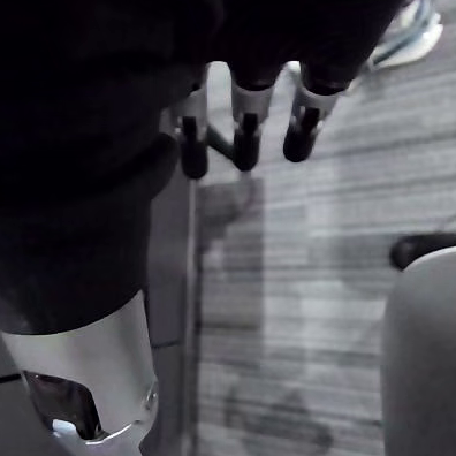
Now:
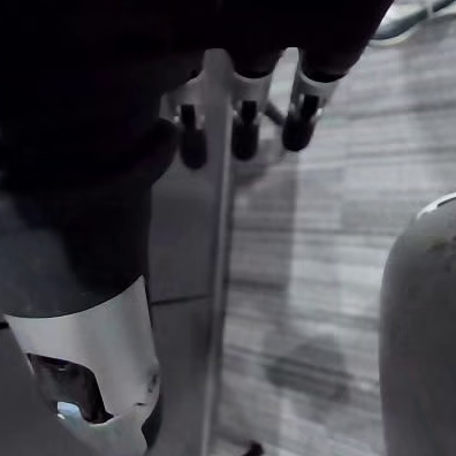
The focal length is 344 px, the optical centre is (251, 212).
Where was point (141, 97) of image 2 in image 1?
on the gripper
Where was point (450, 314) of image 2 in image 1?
moved
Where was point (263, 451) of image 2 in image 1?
out of view
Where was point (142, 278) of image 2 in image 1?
on the gripper
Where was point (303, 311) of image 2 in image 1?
[277, 351]
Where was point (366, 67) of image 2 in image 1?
hidden
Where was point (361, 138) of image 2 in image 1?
[320, 177]
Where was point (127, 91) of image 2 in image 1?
on the gripper
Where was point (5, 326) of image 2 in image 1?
out of view
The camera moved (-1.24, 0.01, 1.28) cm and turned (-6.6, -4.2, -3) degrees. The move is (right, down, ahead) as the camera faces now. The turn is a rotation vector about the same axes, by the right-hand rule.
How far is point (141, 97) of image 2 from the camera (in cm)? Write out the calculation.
Match in image 1: it moves with the camera, so can't triangulate
Depth ≈ 5.2 cm
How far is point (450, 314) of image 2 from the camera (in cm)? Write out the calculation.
Match in image 1: it moved, so can't triangulate
Depth ≈ 11.4 cm
